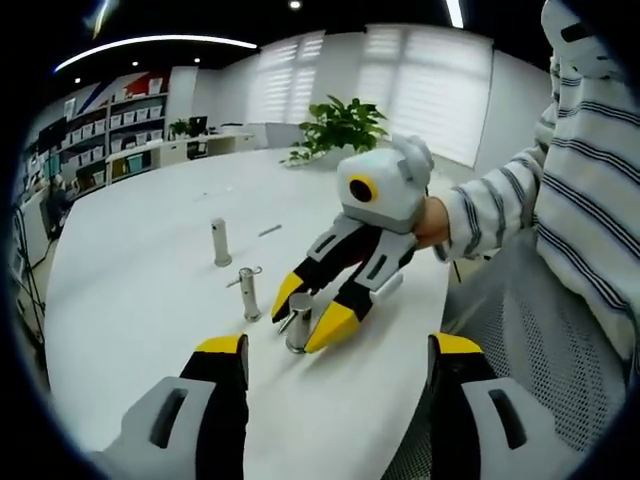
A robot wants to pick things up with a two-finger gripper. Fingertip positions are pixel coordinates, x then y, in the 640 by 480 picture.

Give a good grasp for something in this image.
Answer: [[206, 244], [234, 239]]

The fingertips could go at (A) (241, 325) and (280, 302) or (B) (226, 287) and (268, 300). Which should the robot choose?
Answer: B

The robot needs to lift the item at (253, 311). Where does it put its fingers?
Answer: [[225, 285], [266, 306]]

